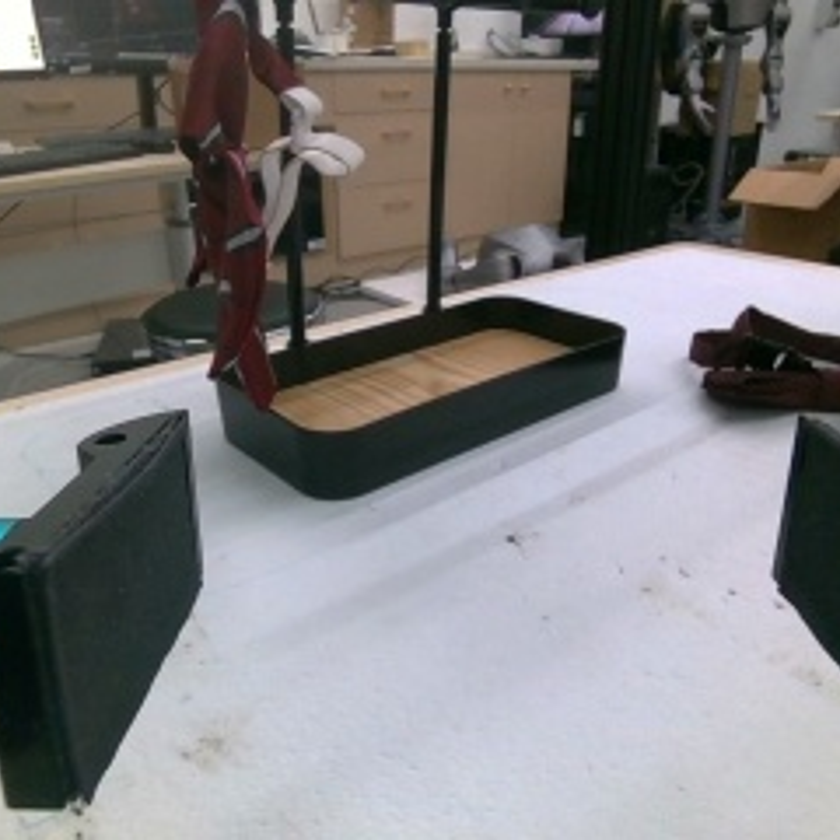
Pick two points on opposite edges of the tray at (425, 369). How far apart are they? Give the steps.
Actual span ≈ 19.6 cm
Edges: (236, 446), (621, 341)
Span in pixels = sqrt((621 - 236)^2 + (446 - 341)^2) = 399 px
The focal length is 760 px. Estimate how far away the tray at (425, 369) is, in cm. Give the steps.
Distance = focal length * actual span / span in pixels = 760 * 19.6 / 399 = 37.3 cm
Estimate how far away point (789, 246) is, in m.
2.238
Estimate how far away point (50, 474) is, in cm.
32.1
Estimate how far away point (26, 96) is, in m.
2.211
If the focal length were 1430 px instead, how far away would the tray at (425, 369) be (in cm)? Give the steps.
Distance = focal length * actual span / span in pixels = 1430 * 19.6 / 399 = 70.2 cm
